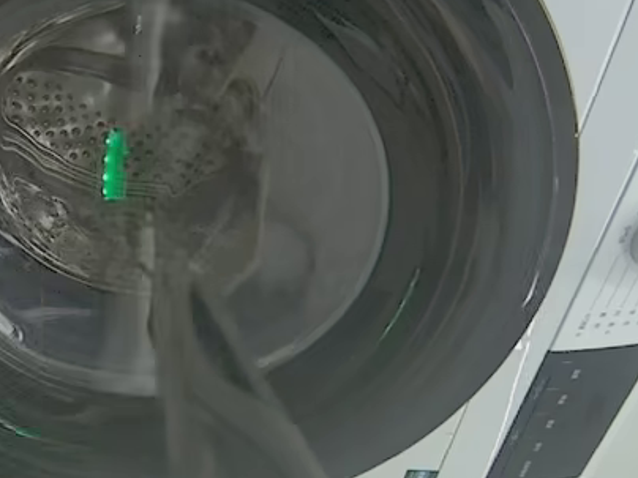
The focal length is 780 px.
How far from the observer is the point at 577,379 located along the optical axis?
25.22 inches

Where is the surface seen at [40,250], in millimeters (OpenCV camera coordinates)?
(-199, 8, 540)

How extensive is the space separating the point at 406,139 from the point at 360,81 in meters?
0.044

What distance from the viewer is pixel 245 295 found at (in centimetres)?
55.9

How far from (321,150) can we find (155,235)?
13.2 cm

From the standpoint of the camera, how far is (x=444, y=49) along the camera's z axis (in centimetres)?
43.3

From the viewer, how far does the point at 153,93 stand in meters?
0.485

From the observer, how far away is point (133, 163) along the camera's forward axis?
0.513m

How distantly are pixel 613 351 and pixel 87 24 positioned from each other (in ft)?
1.434

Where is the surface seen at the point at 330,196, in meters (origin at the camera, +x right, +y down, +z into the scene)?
(0.006, -0.028, 0.517)

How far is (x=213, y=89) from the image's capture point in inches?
19.02

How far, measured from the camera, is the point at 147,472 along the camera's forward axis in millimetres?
564

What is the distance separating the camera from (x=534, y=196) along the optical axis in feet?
1.589

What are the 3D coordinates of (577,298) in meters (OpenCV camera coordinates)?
(0.166, 0.040, 0.590)

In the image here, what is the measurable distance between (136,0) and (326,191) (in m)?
0.172

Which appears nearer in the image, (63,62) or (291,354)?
(63,62)

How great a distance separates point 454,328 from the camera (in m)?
0.526

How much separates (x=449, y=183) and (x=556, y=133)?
60 millimetres

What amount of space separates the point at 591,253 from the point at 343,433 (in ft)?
0.648
